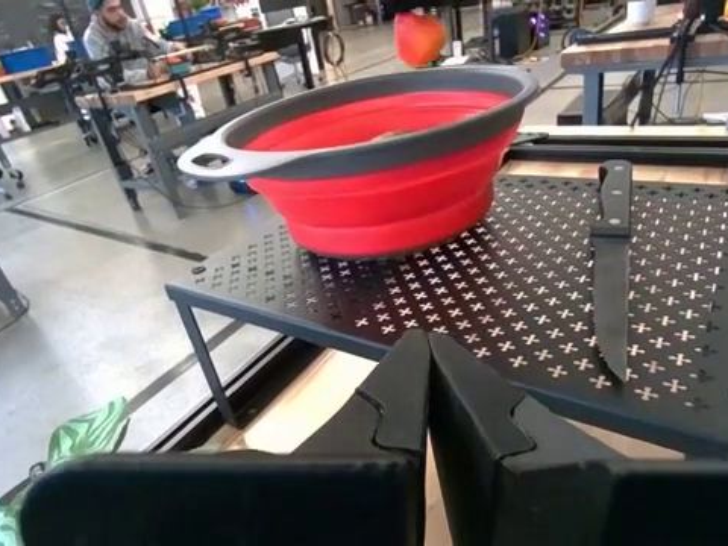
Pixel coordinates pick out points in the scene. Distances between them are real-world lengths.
Q1. distance the spot at (707, 202) and the spot at (56, 125)
Roughly is fine.
A1. 696 cm

Q2. Straight-line distance, the spot at (634, 373) to the spot at (463, 446)? Roughly is fine.
A2. 14 cm

Q3. How far into the scene is the spot at (56, 125), counting from the camera? Roughly is fine.
A3. 586 cm

Q4. Order the spot at (463, 446) and the spot at (634, 373) by distance to the camera: which is closest?
A4. the spot at (463, 446)

Q5. Is the spot at (28, 222) set back farther from the camera than the spot at (707, 202)? (Y/N)
A5. Y

Q6. How far into the scene is the spot at (423, 401), counting from the camera? Roughly is fine.
A6. 7 cm

Q7. Where along the depth axis is the spot at (581, 501), counting from the camera? Roughly is fine.
A7. 4 cm

